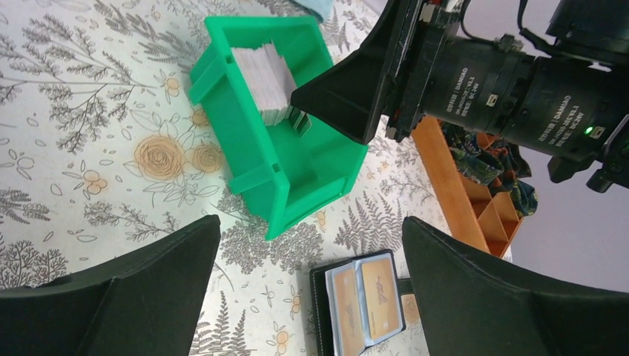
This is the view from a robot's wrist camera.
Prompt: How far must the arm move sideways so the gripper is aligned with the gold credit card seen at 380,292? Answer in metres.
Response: Right: 0.080 m

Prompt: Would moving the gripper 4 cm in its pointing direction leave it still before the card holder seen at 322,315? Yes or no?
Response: No

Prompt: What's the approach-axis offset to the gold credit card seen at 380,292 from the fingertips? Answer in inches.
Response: 2.4 in

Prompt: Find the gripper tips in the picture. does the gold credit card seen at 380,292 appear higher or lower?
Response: Lower

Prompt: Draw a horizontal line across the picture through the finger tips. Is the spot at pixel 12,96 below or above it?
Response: Above

